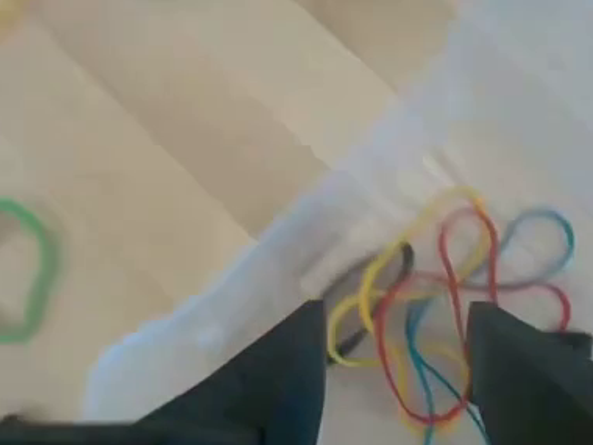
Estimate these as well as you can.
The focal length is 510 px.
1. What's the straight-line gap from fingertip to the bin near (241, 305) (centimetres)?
I estimate 13.2cm.
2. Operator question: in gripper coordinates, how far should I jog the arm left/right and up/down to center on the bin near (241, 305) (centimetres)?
You'd move 5.8cm to the left and 4.8cm down.
